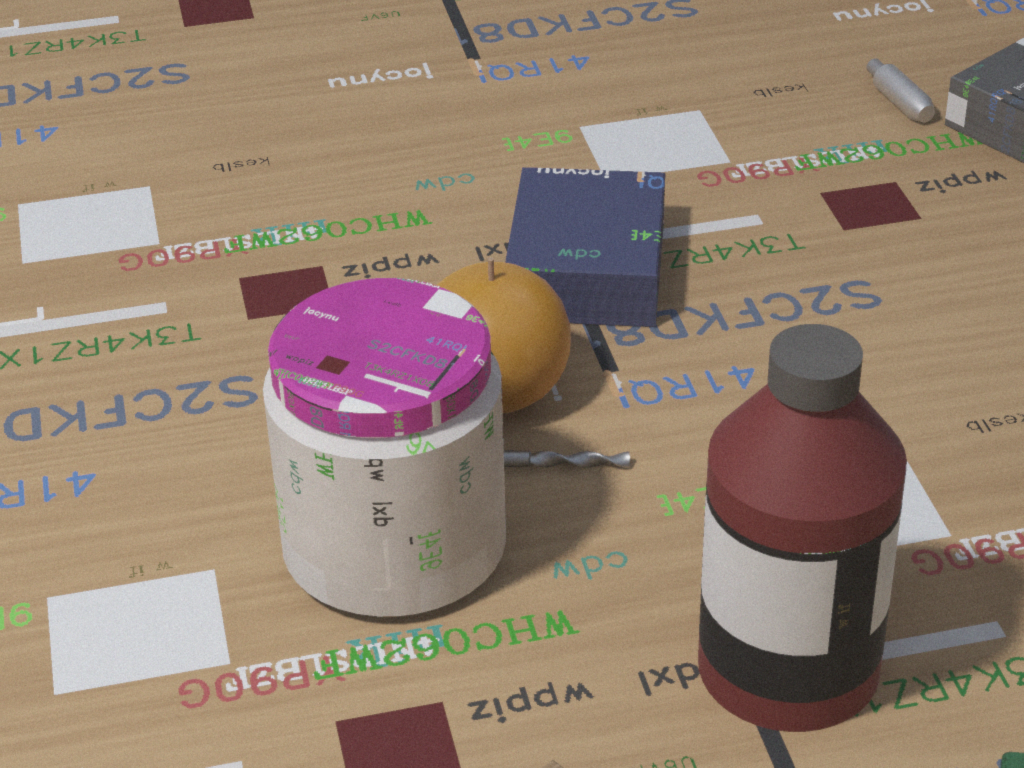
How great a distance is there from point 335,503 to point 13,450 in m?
0.19

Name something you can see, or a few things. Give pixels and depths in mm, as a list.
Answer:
- jar (386, 446): 724 mm
- bottle (800, 540): 673 mm

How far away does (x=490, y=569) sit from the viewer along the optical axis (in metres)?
0.79

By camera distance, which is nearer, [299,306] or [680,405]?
[299,306]

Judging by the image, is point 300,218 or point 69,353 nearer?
point 69,353

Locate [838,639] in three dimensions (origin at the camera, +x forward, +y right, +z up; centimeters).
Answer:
(70.3, 11.1, -8.7)

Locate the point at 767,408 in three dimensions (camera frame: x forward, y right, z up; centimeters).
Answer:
(67.5, 8.4, -0.8)

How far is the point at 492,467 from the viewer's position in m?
0.76

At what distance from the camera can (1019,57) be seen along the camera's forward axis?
1.04m

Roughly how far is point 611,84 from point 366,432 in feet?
1.38

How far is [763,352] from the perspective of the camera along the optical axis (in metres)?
0.90

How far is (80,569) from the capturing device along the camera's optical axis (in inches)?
31.62

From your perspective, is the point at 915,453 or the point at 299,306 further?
the point at 915,453

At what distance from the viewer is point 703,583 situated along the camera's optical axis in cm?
72.5

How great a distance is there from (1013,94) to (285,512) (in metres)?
0.46

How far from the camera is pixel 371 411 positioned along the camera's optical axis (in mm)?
715

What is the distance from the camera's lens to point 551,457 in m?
0.84

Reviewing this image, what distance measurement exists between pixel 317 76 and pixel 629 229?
0.25 metres
